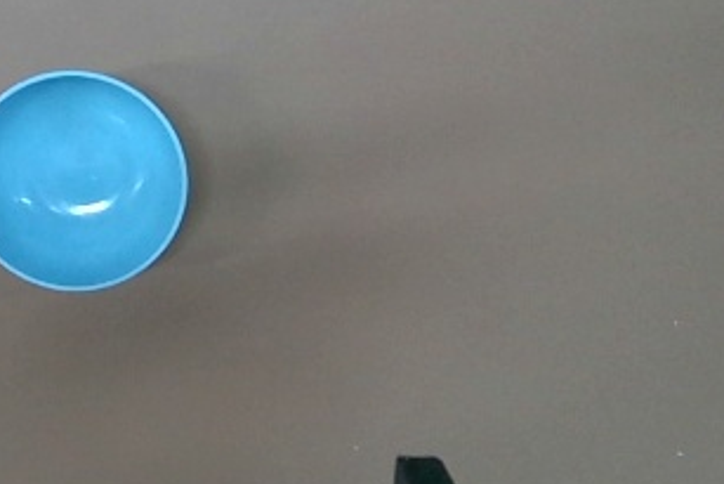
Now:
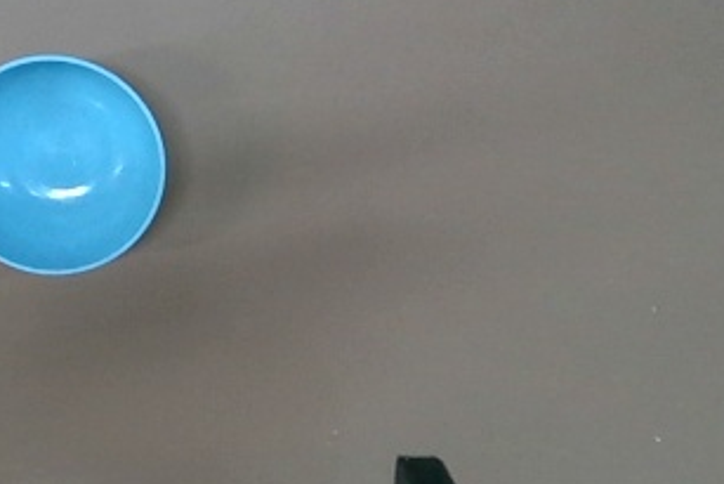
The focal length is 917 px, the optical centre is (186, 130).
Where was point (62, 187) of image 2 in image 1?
[82, 203]
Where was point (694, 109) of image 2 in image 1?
[716, 122]
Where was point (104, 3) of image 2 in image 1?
[125, 18]
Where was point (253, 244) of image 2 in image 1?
[274, 259]
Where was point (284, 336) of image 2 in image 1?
[304, 351]
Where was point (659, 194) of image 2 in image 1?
[681, 207]
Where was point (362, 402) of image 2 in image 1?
[383, 418]
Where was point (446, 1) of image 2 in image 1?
[467, 14]
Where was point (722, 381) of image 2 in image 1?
out of view
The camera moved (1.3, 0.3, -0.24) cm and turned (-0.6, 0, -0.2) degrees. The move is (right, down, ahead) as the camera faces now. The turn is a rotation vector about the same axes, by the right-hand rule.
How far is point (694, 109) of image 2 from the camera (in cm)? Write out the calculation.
Same point in image 1: (716, 122)
Lens distortion: small
Without the rotation = (716, 122) rotated by (0.6, 0, 0.2) degrees = (716, 114)
Parallax in x = 716 - 694 = 22 px
Pixels from centre = 716 - 186 = 530 px
Depth = (focal length × move right - pixels from centre × move ahead) / parallax = (917 × 1.3 - 530 × (-0.24)) / 22 = (1192.1 - (-127.2)) / 22 = 1319.3 / 22 = 60.0 cm
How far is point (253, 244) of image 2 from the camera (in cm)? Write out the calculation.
Same point in image 1: (274, 259)
Lens distortion: small
Without the rotation = (274, 259) rotated by (0.6, 0, 0.2) degrees = (273, 250)
Parallax in x = 273 - 253 = 20 px
Pixels from centre = 273 - 186 = 87 px
Depth = (focal length × move right - pixels from centre × move ahead) / parallax = (917 × 1.3 - 87 × (-0.24)) / 20 = (1192.1 - (-20.88)) / 20 = 1212.98 / 20 = 60.6 cm
